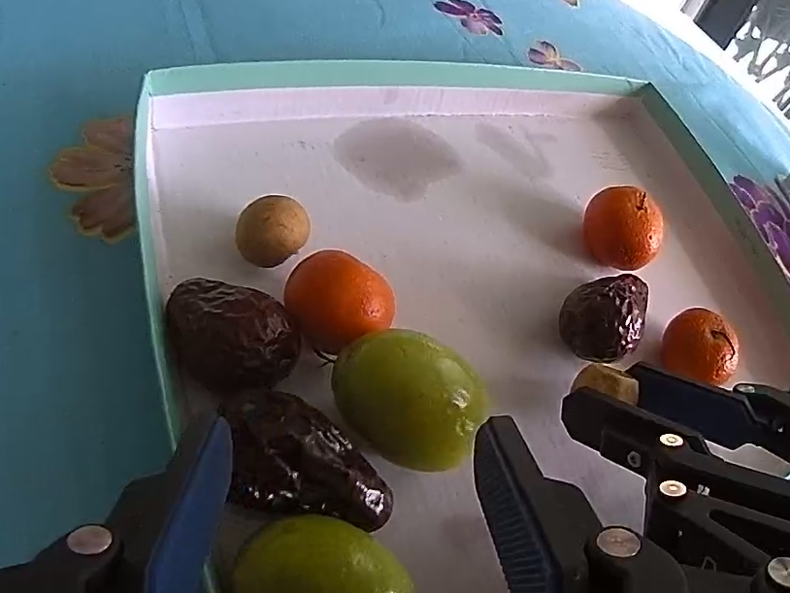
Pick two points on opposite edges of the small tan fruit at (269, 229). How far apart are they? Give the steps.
Physical size ~ 2.7 cm
Edges: (238, 252), (303, 206)
Size in the image = sqrt((303 - 238)**2 + (252 - 206)**2) = 80 px
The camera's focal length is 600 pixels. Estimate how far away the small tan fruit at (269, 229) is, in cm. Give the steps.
Depth = focal length * physical size / size in the image = 600 * 2.7 / 80 = 20.2 cm
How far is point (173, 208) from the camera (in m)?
0.22
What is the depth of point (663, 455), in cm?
13.8
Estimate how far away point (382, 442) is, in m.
0.16
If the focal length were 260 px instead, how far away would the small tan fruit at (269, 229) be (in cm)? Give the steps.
Depth = focal length * physical size / size in the image = 260 * 2.7 / 80 = 8.8 cm
